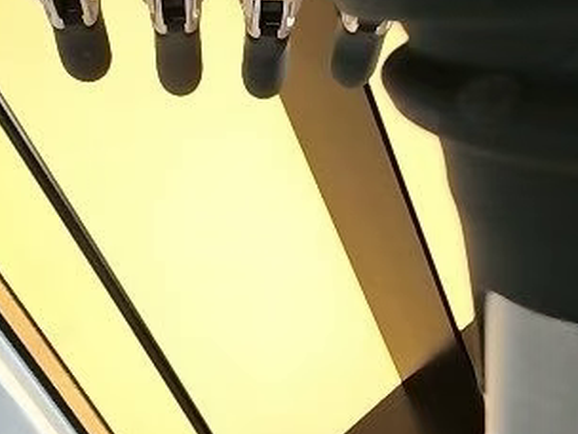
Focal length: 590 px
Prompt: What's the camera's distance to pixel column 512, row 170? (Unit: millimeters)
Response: 77 mm

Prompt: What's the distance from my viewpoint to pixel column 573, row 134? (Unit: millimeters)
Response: 70 mm

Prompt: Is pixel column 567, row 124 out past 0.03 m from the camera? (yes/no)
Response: yes

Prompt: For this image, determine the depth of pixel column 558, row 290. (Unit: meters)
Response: 0.078 m

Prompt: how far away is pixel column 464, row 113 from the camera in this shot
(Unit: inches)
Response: 3.0 in

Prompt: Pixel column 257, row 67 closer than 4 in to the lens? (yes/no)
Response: no

